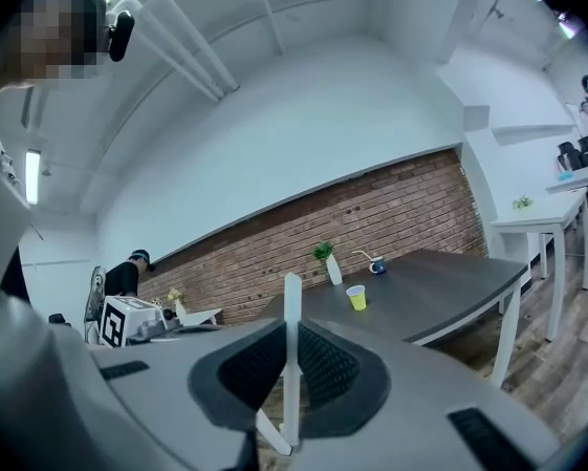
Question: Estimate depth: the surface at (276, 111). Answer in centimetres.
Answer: That's 114.2cm.

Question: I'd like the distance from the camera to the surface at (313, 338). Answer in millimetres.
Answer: Depth: 84mm.

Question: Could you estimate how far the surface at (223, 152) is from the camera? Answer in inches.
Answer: 48.7in.

